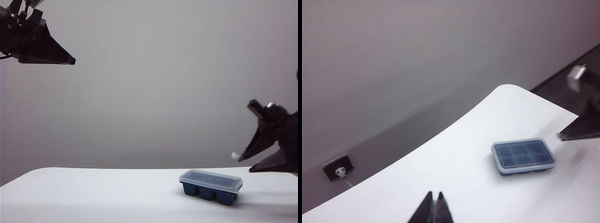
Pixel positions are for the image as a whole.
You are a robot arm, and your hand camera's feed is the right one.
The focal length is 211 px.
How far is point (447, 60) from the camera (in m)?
0.851
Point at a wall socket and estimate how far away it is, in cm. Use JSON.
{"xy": [335, 167], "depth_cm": 77.1}
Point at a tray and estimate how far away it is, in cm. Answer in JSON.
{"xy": [523, 158], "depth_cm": 40.7}
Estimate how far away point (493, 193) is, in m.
0.387
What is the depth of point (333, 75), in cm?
59.5
